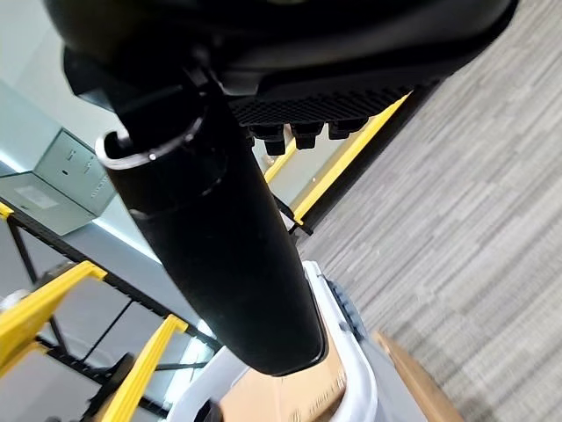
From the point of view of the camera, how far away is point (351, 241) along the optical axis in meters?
1.567

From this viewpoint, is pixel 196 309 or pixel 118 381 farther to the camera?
pixel 118 381

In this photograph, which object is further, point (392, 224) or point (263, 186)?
point (392, 224)

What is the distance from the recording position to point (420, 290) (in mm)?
905

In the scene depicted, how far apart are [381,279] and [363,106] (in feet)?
3.812

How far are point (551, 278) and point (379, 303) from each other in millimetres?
525

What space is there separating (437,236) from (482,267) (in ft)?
0.829

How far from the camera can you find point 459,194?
3.478 feet

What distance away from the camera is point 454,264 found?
86.0 cm

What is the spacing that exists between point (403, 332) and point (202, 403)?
0.622 meters

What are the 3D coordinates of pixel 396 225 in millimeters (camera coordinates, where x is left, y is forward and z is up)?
(-567, 1292, -28)

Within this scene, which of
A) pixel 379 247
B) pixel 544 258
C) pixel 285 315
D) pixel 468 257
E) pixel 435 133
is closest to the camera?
pixel 285 315

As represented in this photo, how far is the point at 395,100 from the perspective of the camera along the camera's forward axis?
0.065m

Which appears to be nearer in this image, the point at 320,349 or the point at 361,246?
the point at 320,349

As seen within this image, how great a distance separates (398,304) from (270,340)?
1.001 m

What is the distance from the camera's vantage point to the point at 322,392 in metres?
0.344

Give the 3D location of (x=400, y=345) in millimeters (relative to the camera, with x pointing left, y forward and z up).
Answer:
(-374, 822, -389)

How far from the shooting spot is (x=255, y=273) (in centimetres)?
6.2

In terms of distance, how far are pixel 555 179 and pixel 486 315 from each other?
1.496 ft

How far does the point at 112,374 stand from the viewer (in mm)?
886

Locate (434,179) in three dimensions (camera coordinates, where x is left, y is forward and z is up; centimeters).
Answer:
(-74.5, 128.3, 19.3)

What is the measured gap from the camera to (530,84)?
44.37 inches

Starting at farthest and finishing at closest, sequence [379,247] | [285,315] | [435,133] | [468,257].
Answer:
1. [435,133]
2. [379,247]
3. [468,257]
4. [285,315]
